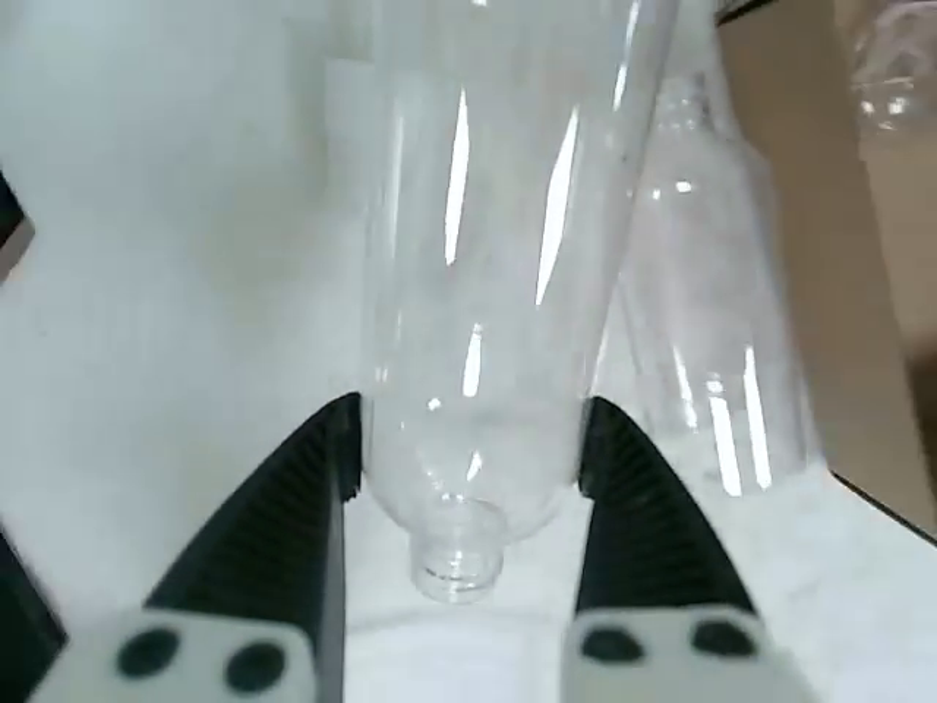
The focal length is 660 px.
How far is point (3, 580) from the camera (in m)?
0.197
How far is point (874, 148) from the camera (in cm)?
20.8
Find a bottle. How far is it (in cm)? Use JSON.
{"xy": [721, 387], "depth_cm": 21.4}
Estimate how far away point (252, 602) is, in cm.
8.5
